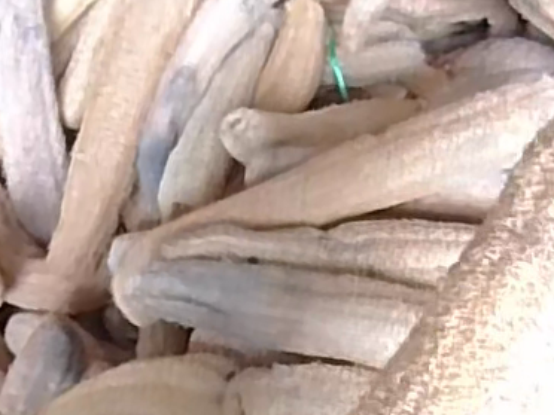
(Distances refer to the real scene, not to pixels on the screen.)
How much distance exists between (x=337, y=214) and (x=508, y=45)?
1.727 feet

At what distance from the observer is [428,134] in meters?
0.682

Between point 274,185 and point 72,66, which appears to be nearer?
point 274,185

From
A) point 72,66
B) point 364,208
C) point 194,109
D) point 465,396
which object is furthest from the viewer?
point 72,66

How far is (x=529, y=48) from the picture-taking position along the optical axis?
1.078m

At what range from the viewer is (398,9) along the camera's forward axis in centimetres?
116.2

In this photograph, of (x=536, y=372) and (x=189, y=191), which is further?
(x=189, y=191)

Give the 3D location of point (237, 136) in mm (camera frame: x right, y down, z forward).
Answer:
(-39, -72, 854)

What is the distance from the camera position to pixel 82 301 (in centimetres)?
102.5

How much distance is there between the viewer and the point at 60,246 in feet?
3.230

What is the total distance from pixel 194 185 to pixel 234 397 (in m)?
0.293

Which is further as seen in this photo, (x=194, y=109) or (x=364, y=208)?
(x=194, y=109)

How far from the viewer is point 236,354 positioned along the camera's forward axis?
664 mm

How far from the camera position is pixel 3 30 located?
1.026 metres

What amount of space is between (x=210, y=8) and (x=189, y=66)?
79 mm

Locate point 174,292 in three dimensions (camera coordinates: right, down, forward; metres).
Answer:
(-0.073, 0.061, 0.624)

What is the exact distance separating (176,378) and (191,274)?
8.1cm

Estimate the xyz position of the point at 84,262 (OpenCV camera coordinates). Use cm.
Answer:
(-21.9, 6.2, 98.9)

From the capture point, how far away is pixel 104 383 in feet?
2.268

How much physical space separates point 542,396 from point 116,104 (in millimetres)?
758

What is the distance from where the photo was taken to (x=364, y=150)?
2.246 feet

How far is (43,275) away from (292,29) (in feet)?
1.398

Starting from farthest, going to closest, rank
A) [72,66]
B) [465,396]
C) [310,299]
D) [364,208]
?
1. [72,66]
2. [364,208]
3. [310,299]
4. [465,396]
